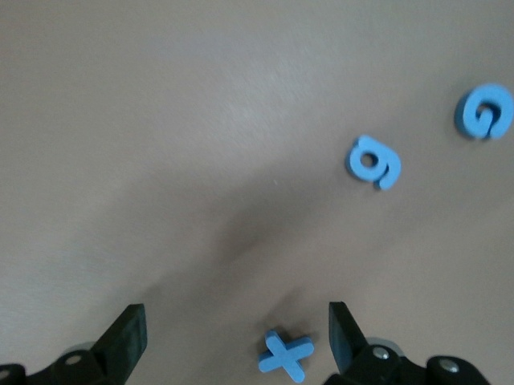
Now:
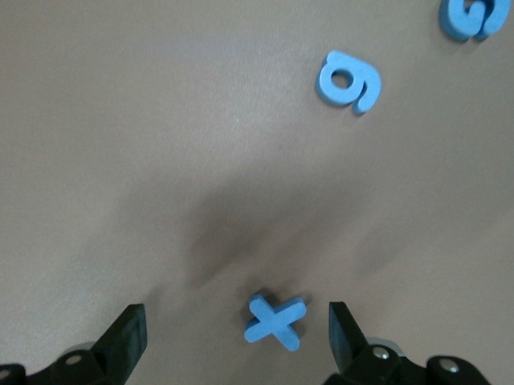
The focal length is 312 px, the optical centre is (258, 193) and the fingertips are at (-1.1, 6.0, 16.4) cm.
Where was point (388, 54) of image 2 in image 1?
[409, 142]
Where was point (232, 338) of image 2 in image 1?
[246, 366]
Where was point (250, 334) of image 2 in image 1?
[264, 365]
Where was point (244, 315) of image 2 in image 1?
[259, 348]
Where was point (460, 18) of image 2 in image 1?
[472, 121]
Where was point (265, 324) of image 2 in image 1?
[277, 358]
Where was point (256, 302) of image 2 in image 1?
[272, 339]
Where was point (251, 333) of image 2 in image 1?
[264, 364]
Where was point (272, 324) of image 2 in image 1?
[283, 358]
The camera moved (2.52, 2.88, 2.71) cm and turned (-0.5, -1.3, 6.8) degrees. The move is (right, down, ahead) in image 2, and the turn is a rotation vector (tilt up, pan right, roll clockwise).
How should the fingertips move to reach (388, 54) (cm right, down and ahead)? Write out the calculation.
Match in image 1: (409, 142)
Lens distortion: small
Without the rotation = (409, 142) rotated by (0.5, 1.3, -6.8) degrees = (411, 120)
Disparity in y = 120 - 54 = 66 px
Pixels from centre = 120 - 193 = -73 px
Depth = (focal length · move down - pixels from centre · move ahead) / disparity = (312 · 2.88 - (-73) · 2.71) / 66 = (898.56 - (-197.83)) / 66 = 1096.39 / 66 = 16.6 cm
Right of the camera = (x - centre x) · depth / focal length = (388 - 258) · 16.6 / 312 = 6.9 cm
Down from the camera = (y - centre y) · depth / focal length = (54 - 193) · 16.6 / 312 = -7.4 cm
From the fingertips = (right, down, depth) - fingertips = (6.9, -7.4, 16.6) - (-1.1, 6.0, 16.4) = (8.0, -13.4, 0.2) cm
If I closed now, would that point be between the fingertips? no
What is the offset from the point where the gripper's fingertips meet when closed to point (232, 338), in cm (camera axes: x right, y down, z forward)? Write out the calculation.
Match in image 1: (246, 366)
Lens distortion: small
Without the rotation = (246, 366) rotated by (0.5, 1.3, -6.8) degrees = (273, 362)
Disparity in x = 273 - 232 = 41 px
Pixels from centre = 273 - 258 = 15 px
Depth = (focal length · move right - pixels from centre · move ahead) / disparity = (312 · 2.52 - 15 · 2.71) / 41 = (786.24 - 40.65) / 41 = 745.59 / 41 = 18.2 cm
Right of the camera = (x - centre x) · depth / focal length = (232 - 258) · 18.2 / 312 = -1.5 cm
Down from the camera = (y - centre y) · depth / focal length = (338 - 193) · 18.2 / 312 = 8.5 cm
From the fingertips = (right, down, depth) - fingertips = (-1.5, 8.5, 18.2) - (-1.1, 6.0, 16.4) = (-0.4, 2.5, 1.8) cm
If I closed now, would that point be between the fingertips? no
